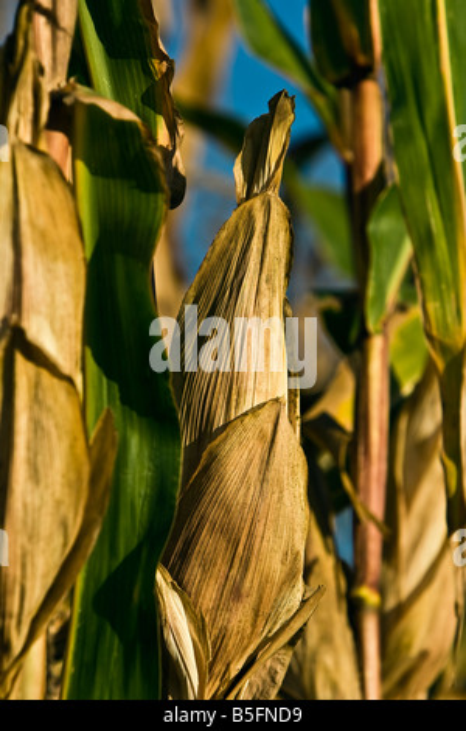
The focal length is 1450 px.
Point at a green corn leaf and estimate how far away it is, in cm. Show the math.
Pixel: (129, 398)
Edges: (115, 104), (125, 697)
Size in the image = sqrt((125 - 115)^2 + (697 - 104)^2) = 593 px
True size: about 26.0 cm
Distance from the camera = focal length * true size / size in the image = 1450 * 26.0 / 593 = 63.6 cm
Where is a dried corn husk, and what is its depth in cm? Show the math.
Pixel: (243, 442)
Edges: (238, 694), (275, 97)
Size in the image = sqrt((275 - 238)^2 + (694 - 97)^2) = 598 px
True size: about 27.5 cm
Distance from the camera = focal length * true size / size in the image = 1450 * 27.5 / 598 = 66.7 cm
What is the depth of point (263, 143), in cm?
68.5
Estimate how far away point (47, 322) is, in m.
0.611
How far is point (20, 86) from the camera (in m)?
0.625
